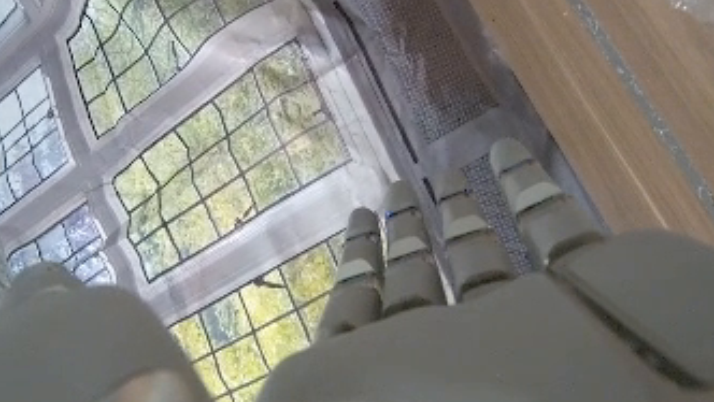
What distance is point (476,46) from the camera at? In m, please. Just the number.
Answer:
0.590
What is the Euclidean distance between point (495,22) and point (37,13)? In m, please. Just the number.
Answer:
0.693
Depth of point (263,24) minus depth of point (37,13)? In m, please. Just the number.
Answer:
-0.133
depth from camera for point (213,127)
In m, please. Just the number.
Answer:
0.620
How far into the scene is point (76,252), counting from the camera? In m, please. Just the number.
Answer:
0.722
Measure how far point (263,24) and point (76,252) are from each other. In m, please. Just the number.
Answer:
0.442
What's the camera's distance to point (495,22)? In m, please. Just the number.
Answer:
0.540
